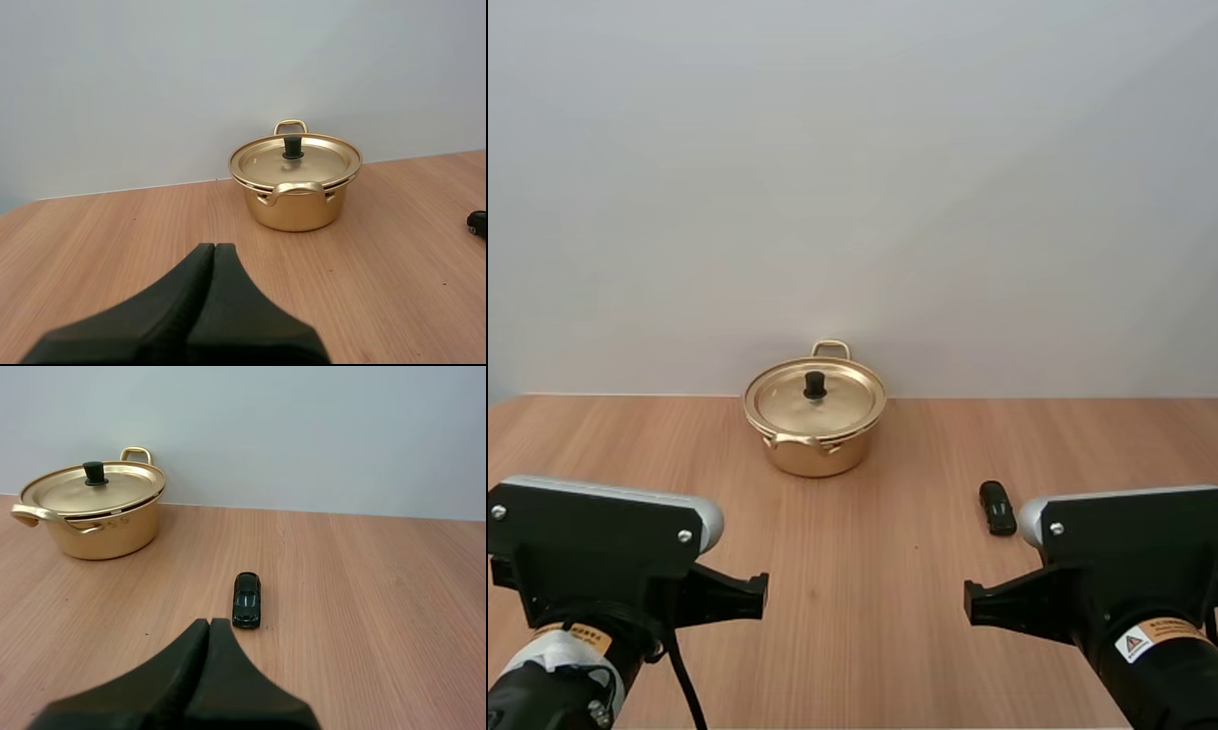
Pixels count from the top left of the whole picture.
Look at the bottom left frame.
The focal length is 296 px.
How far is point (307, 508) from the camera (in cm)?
48.1
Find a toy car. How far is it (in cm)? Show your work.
Location: (247, 599)
Edge pixels: (233, 600), (260, 600)
Size in the image = 260 - 233 = 27 px
Actual size: about 2.6 cm
Depth = focal length * actual size / size in the image = 296 * 2.6 / 27 = 28.5 cm
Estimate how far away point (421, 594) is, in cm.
32.4
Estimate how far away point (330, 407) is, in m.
0.391
